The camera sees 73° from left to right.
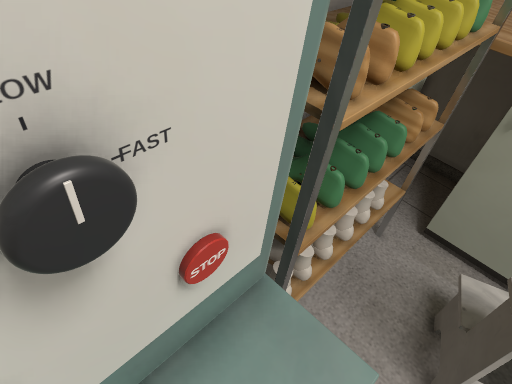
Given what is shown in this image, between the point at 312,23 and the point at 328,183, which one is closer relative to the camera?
the point at 312,23

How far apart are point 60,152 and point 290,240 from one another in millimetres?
605

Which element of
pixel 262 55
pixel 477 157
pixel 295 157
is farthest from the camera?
pixel 477 157

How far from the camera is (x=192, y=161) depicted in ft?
0.531

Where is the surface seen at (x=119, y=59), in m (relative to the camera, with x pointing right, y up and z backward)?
(-0.042, 0.041, -0.108)

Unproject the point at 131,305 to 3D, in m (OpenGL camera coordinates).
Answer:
(-0.069, -0.063, -0.193)

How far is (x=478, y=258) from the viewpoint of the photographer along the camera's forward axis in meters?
1.472

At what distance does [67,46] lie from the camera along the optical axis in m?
0.095

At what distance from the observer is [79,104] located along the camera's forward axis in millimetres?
107

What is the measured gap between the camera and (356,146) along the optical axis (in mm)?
934

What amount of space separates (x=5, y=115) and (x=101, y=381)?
187 mm

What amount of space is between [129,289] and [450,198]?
1.528 meters

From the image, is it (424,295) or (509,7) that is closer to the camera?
(509,7)

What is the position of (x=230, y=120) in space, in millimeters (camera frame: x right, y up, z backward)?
(-12, 34, -166)

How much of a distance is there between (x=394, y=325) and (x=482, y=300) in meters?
0.315

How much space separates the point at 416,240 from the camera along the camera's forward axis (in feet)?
5.349

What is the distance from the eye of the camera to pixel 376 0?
386 mm

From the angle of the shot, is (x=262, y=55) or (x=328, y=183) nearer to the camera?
(x=262, y=55)

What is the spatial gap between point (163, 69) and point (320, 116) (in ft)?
1.437

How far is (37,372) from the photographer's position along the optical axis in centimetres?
16.5

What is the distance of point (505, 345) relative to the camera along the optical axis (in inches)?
33.88

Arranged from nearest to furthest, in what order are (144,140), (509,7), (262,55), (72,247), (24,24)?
(24,24) < (72,247) < (144,140) < (262,55) < (509,7)

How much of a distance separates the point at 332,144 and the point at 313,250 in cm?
52.8
